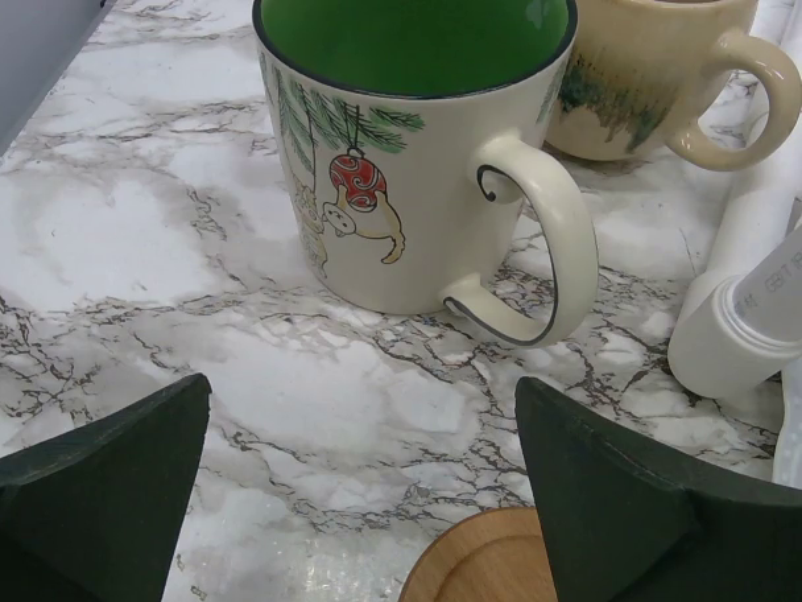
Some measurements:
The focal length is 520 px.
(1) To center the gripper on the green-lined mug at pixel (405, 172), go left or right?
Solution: Easy: right.
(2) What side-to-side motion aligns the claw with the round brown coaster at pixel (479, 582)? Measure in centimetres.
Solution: Close to 3.8 centimeters to the right.
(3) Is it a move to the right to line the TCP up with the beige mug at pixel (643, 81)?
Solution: yes
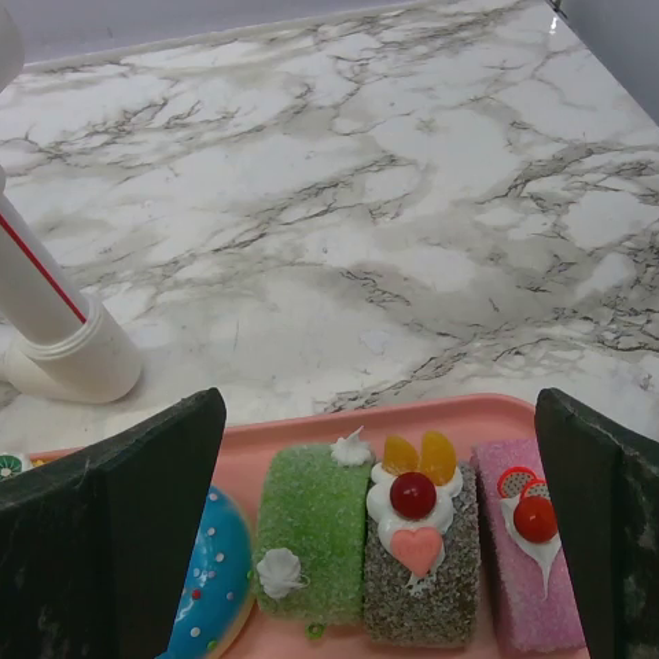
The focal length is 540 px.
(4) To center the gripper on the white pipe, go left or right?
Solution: Easy: left.
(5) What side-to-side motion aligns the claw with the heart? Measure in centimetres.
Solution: Close to 1.2 centimeters to the right.
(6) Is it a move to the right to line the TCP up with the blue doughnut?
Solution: no
